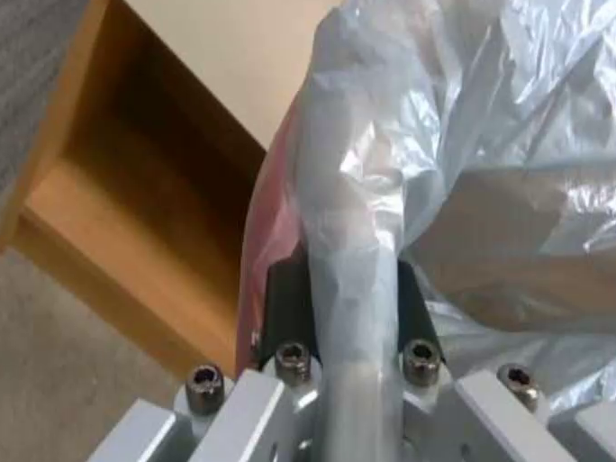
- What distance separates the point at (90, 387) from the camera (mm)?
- Depth: 450 mm.
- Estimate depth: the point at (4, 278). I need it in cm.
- It's roughly 43.6 cm from the lens.
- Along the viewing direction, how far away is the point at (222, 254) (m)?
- 0.597 m.
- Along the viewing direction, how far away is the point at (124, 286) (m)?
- Approximately 0.461 m.
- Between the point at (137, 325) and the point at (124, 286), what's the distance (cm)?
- It's about 4.8 cm.
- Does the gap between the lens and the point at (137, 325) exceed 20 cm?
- yes
